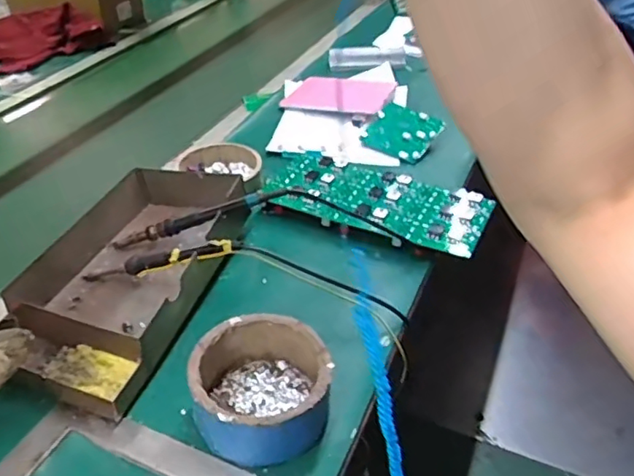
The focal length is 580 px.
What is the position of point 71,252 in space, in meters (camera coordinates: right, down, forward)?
(-0.285, 0.016, 0.657)

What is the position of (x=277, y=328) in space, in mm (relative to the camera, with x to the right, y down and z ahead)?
(-38, 86, 553)

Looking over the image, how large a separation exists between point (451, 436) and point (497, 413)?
12.0cm

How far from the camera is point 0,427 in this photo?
0.535 m

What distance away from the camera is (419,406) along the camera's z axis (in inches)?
56.40

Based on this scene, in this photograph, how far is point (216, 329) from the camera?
53.8 centimetres

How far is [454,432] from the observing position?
1.436 metres

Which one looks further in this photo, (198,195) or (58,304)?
(198,195)

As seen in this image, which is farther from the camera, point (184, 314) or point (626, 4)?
point (626, 4)

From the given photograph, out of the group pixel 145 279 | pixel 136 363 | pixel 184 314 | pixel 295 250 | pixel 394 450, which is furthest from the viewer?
pixel 295 250

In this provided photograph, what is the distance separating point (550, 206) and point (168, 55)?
5.117 ft

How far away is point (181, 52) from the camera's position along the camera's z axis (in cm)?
172.1

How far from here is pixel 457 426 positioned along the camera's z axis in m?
1.437

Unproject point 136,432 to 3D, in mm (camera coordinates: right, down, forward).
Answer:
(-165, 177, 521)

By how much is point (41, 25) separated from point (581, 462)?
161.3 cm

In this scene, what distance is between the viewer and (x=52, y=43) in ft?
4.367

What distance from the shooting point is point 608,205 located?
26.3cm

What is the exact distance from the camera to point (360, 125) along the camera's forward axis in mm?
1001

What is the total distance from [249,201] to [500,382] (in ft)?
3.219

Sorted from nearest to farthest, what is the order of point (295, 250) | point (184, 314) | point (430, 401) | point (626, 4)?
1. point (184, 314)
2. point (295, 250)
3. point (430, 401)
4. point (626, 4)

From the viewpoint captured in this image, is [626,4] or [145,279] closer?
[145,279]

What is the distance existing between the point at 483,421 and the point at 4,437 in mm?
1163

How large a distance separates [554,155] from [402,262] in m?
0.450
